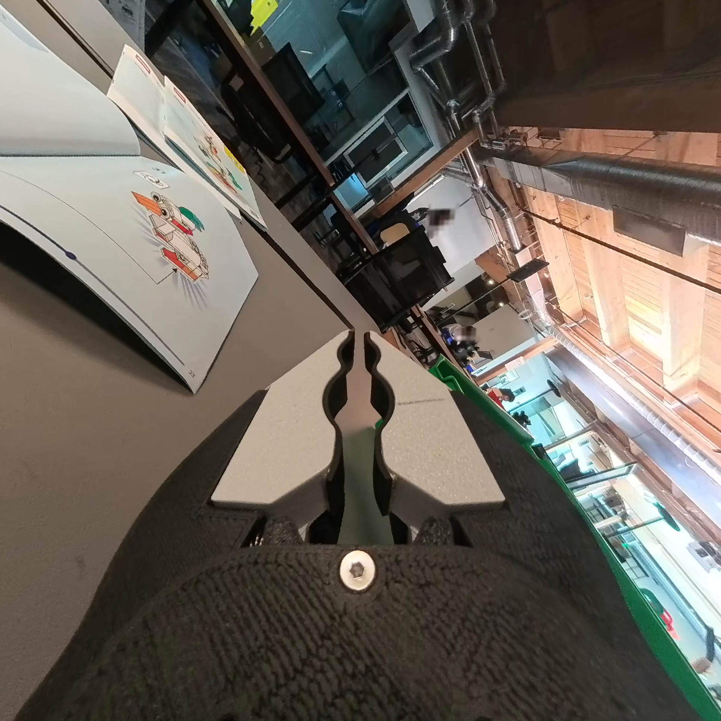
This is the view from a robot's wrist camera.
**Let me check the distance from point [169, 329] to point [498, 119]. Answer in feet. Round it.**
18 feet

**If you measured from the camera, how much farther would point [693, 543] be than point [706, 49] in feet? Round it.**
8 feet

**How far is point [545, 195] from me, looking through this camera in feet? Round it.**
16 feet

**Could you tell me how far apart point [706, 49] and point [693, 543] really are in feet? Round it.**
20 feet

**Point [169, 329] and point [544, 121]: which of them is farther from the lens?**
point [544, 121]

